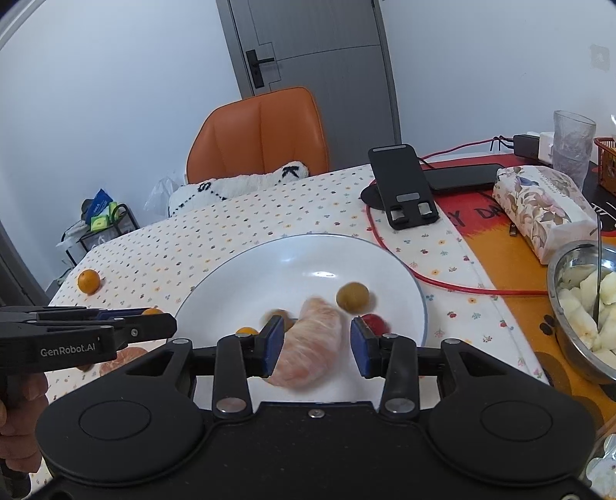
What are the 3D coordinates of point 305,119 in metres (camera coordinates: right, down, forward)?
(-0.028, -0.337, 0.665)

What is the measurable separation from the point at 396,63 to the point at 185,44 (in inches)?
47.37

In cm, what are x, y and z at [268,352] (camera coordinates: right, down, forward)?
(-1.7, 3.5, 9.8)

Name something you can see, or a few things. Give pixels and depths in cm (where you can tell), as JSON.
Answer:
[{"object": "floral tissue box", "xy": [539, 207], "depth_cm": 22.7}, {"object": "orange chair", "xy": [260, 131], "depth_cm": 77.9}, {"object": "red cable", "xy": [442, 285]}, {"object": "black phone stand", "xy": [404, 185], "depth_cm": 34.1}, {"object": "plate", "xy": [288, 261], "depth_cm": 28.4}, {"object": "segment", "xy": [312, 347]}]

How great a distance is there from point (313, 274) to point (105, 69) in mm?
1945

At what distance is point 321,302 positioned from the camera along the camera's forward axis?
0.245 metres

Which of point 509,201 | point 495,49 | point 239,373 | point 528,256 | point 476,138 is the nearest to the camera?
point 239,373

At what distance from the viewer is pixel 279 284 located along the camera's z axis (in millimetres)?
278

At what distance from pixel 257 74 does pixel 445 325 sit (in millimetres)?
1620

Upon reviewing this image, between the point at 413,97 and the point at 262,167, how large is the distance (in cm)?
98.7

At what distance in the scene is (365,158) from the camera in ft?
5.687

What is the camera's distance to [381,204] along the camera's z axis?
14.90 inches

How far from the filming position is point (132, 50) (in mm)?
1111

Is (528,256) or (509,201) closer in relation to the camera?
(528,256)

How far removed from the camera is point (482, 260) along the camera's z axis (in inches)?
10.31

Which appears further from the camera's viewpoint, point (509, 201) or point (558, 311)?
point (509, 201)

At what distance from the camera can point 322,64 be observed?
53.81 inches

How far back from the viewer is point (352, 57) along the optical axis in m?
1.355
